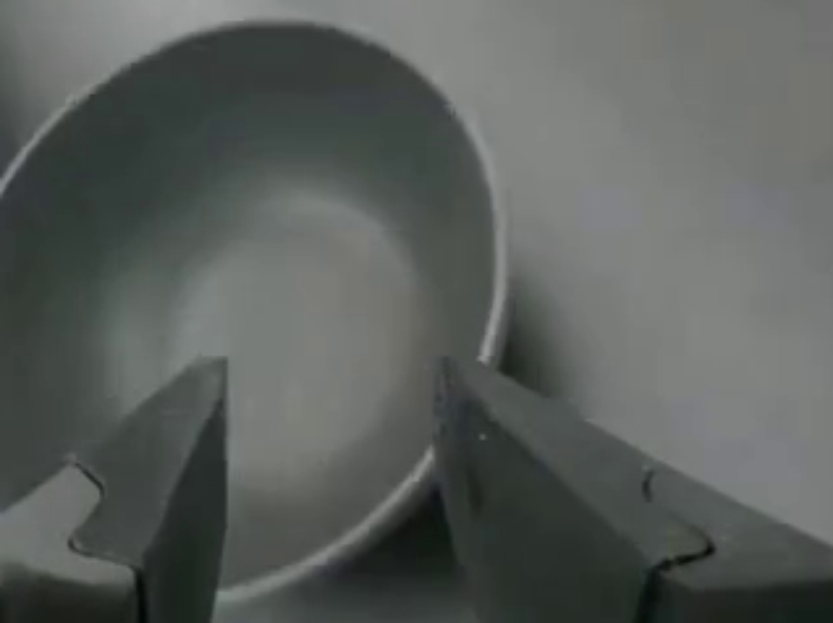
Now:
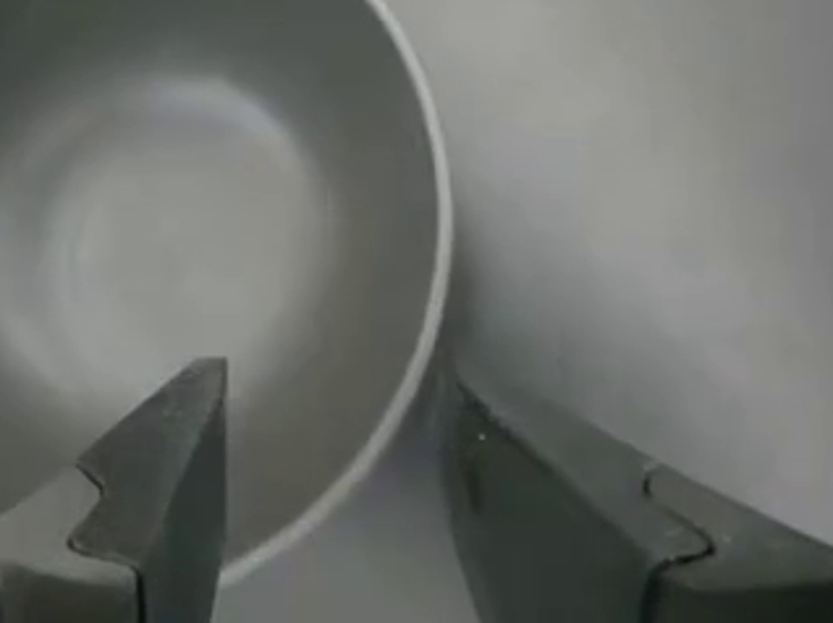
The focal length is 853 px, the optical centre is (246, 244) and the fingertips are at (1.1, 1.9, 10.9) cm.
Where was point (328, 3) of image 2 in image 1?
[409, 107]
